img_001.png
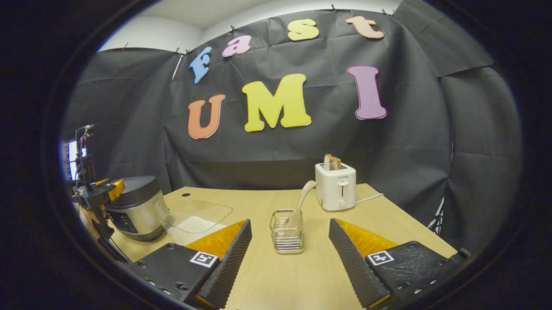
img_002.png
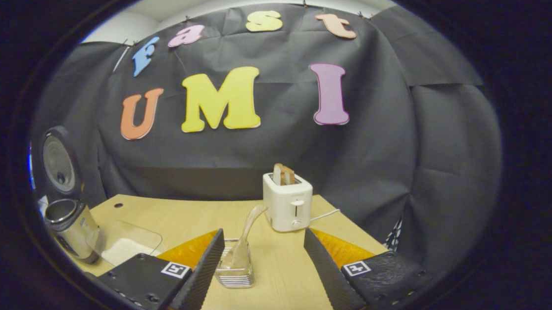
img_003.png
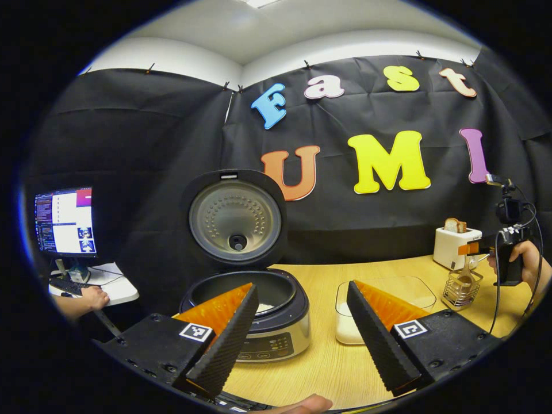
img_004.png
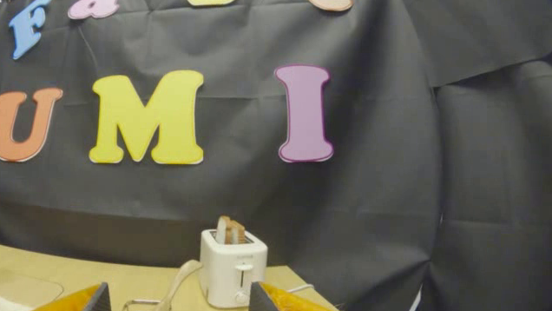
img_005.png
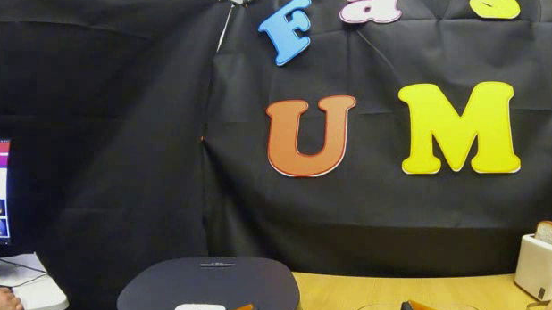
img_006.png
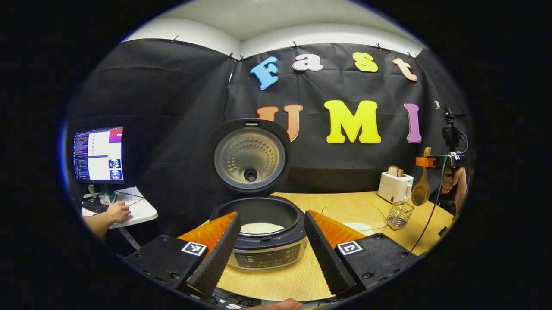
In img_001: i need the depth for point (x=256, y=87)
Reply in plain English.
812 millimetres.

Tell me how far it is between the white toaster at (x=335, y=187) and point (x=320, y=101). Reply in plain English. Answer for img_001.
approx 466 millimetres

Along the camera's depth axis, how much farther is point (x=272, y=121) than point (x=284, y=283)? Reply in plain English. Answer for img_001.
About 592 millimetres further away.

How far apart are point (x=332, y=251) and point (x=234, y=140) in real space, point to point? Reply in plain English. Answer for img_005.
My estimate is 539 millimetres.

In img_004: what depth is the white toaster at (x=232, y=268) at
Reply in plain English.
Its depth is about 523 millimetres.

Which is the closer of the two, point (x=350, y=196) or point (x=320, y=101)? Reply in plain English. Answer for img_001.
Point (x=350, y=196).

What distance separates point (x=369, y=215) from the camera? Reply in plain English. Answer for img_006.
Approximately 371 millimetres.

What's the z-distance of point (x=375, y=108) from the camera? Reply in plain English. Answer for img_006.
Somewhere near 591 millimetres.

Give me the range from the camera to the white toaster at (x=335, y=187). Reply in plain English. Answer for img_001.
Approximately 488 millimetres.

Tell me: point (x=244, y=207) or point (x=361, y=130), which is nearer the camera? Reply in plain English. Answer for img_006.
Point (x=244, y=207) is nearer.

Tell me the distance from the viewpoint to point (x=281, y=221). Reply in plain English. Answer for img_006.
About 346 millimetres.

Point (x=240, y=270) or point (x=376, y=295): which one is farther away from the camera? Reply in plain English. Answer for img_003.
The more distant is point (x=240, y=270).

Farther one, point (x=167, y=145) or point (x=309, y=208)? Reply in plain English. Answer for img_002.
Probably point (x=167, y=145).

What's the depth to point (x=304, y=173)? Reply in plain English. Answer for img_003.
About 819 millimetres.

